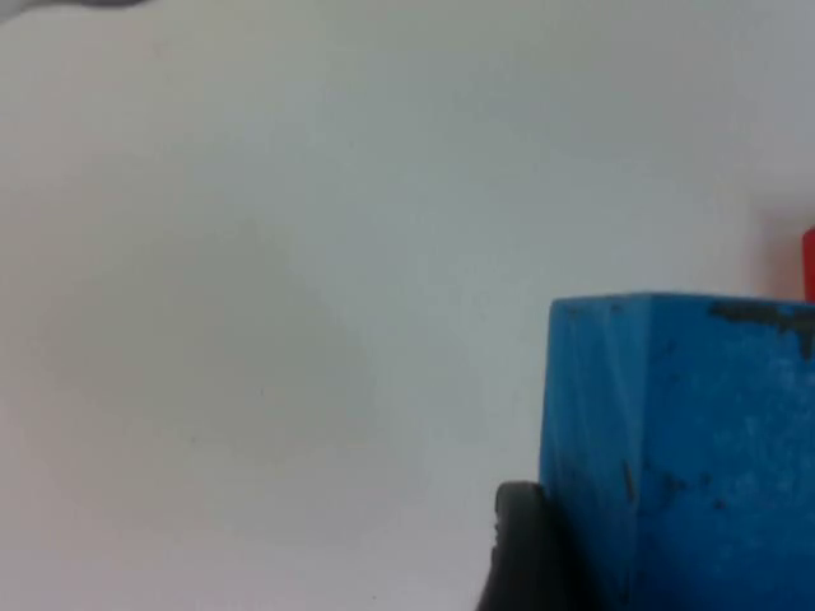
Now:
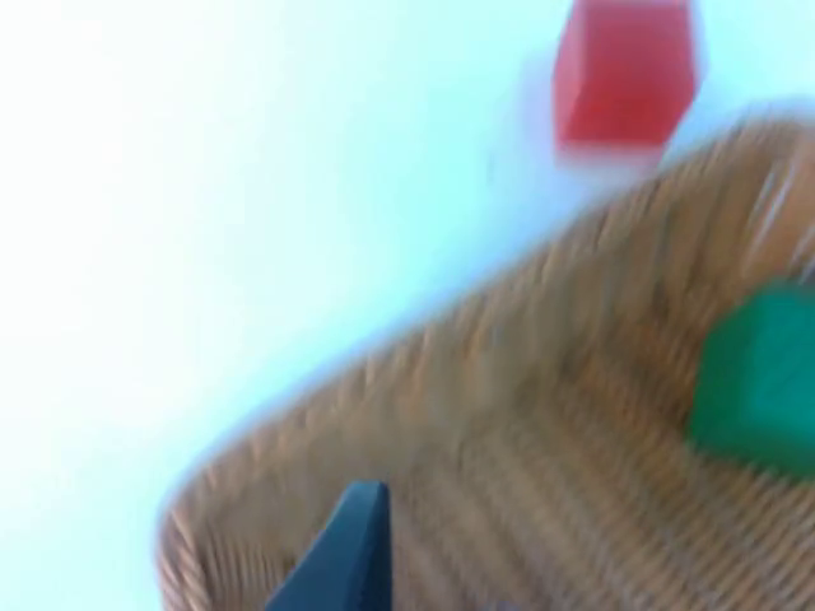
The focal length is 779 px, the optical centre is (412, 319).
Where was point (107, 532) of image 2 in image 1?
out of view
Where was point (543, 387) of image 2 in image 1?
out of view
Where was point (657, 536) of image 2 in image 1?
out of view
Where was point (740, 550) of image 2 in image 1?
out of view
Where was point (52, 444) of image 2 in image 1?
out of view
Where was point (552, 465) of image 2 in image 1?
out of view
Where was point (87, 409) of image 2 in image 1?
out of view
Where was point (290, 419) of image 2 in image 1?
out of view
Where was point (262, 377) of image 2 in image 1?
out of view
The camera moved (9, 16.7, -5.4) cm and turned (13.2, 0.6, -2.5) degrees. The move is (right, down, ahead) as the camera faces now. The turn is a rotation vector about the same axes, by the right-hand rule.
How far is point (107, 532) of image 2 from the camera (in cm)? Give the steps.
Match in image 1: out of view, so can't triangulate
Depth ≈ 29.6 cm
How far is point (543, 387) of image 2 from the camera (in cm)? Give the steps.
Match in image 1: out of view, so can't triangulate
Depth ≈ 30.8 cm
